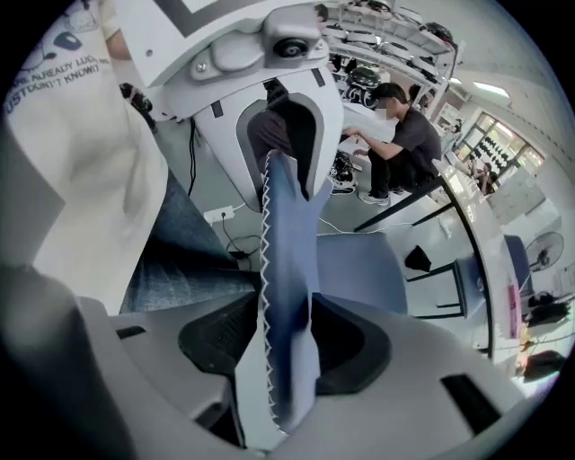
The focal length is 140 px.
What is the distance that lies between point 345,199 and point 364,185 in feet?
1.13

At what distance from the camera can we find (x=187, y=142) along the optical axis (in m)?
1.60

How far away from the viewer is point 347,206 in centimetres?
121.8

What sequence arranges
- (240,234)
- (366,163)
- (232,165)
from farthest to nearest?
(366,163)
(240,234)
(232,165)

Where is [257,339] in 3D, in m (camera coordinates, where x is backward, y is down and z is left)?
(-0.720, 0.709, 0.186)

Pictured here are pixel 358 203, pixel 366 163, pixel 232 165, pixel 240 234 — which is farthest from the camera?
pixel 366 163

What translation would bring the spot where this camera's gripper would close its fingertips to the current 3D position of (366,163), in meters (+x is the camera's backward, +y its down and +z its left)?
(-1.388, -0.890, -1.023)

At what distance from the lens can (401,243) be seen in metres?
1.07

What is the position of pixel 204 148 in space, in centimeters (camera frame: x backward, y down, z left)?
(-153.3, -109.0, 111.8)

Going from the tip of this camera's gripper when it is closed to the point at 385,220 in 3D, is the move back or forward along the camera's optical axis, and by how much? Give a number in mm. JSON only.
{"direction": "forward", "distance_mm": 1061}

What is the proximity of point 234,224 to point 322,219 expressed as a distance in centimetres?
75.0

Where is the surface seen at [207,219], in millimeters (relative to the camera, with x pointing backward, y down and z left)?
(-1084, -77, 681)

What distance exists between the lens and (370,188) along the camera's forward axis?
1.33 metres

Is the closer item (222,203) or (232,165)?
(232,165)

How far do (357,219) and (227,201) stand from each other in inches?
46.83

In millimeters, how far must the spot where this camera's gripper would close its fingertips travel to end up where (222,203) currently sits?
1231

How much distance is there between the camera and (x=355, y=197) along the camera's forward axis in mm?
1272

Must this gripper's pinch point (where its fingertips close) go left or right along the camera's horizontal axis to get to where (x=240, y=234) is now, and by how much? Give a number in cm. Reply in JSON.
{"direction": "left", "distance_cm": 35.9}

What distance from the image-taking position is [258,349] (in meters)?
0.69

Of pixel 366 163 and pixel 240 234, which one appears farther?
pixel 366 163

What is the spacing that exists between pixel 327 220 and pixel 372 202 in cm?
57.6

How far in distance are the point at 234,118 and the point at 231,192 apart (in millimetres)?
1260

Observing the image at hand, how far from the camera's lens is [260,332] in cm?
74.0

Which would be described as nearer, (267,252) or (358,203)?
(267,252)

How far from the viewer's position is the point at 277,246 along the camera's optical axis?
0.09 meters

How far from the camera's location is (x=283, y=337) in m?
0.07

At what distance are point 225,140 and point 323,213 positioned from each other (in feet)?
3.79
